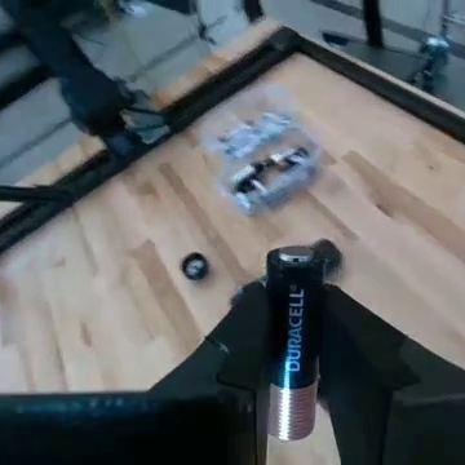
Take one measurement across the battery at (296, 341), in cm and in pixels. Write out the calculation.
Physical size ~ 4.6 cm
Opposite edges: (296, 246), (296, 439)
Size in the image = 439 - 246 = 193 px
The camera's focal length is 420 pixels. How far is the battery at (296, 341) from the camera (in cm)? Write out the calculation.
Distance = focal length * physical size / size in the image = 420 * 4.6 / 193 = 10.0 cm
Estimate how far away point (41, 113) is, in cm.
278.8
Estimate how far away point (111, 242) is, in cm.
64.4
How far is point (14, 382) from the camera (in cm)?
54.8
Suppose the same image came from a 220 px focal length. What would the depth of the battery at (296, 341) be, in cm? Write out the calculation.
Distance = focal length * physical size / size in the image = 220 * 4.6 / 193 = 5.2 cm
